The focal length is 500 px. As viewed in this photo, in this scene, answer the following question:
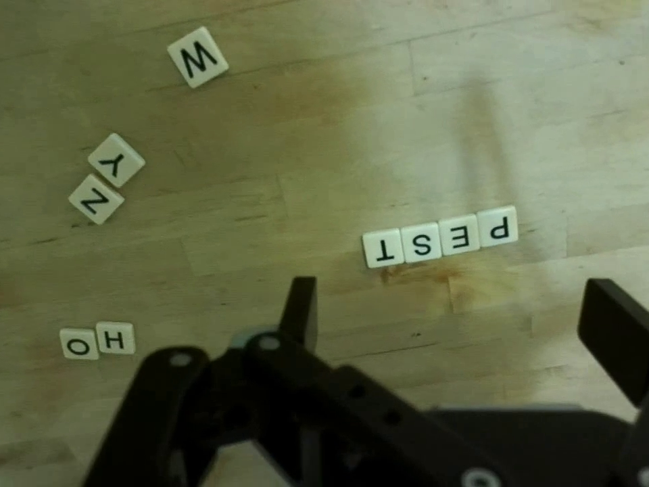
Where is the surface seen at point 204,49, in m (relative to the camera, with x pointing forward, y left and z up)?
(0.209, 0.049, 0.080)

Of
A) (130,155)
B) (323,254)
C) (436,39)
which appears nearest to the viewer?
(436,39)

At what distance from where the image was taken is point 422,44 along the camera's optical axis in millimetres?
207

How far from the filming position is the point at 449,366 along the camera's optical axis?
27.9 centimetres

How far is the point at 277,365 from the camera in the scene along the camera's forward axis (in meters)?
0.107

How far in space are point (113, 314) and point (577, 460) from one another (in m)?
0.249

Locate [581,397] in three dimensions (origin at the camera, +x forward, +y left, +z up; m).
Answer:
(0.282, -0.151, -0.090)

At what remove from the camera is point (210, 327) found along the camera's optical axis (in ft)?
0.903

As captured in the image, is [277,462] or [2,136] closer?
[277,462]

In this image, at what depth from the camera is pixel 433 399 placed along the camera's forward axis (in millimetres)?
290

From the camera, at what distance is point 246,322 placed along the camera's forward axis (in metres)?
0.273

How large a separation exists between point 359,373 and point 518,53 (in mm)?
171

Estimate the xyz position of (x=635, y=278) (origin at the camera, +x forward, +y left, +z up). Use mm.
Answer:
(248, -161, -18)

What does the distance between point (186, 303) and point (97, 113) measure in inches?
4.04

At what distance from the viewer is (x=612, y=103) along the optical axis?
21.2 centimetres

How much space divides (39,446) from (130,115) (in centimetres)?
22.6

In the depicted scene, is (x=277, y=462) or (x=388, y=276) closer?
(x=277, y=462)

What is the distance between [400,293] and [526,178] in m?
0.085

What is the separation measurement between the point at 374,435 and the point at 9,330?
0.272 m

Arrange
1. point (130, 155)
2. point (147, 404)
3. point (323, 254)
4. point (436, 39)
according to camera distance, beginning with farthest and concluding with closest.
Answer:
point (323, 254) > point (130, 155) > point (436, 39) > point (147, 404)

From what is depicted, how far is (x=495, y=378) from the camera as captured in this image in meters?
0.280

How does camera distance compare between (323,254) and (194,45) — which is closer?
(194,45)

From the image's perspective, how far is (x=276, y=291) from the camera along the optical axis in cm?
26.3
